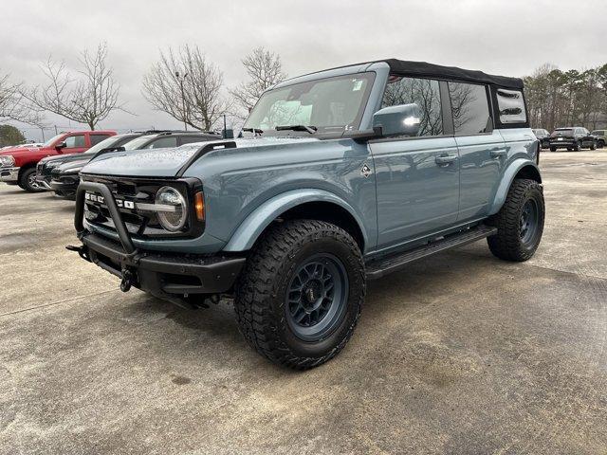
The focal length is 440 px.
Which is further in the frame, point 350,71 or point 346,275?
point 350,71

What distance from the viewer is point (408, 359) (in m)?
2.66

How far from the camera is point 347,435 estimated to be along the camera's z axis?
2016mm

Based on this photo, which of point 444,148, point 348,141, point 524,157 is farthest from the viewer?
point 524,157

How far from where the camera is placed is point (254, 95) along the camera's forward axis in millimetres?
28141

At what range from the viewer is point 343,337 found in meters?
2.73

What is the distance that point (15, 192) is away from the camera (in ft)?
42.8

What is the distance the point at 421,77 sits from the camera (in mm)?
3516

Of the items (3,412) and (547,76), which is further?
(547,76)

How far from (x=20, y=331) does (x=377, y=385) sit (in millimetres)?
2651

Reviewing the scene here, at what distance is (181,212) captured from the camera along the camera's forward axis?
2.27 metres

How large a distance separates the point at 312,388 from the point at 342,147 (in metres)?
1.47

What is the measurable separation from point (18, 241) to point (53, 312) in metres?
3.41

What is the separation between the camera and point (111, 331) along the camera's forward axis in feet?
10.6

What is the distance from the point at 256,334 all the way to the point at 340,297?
2.17 feet

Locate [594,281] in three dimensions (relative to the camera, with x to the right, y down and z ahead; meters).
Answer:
(2.64, 0.49, 3.95)

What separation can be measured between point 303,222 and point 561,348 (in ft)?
5.95

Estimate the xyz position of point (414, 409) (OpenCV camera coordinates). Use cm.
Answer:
(56, 92, 219)

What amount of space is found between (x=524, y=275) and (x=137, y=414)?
3589mm

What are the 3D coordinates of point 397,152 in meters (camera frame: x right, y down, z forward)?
(0.67, -0.54, 3.11)

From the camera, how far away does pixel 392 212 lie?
3.12 metres

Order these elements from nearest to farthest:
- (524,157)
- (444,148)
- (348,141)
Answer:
(348,141), (444,148), (524,157)

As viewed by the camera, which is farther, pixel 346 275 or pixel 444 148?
pixel 444 148
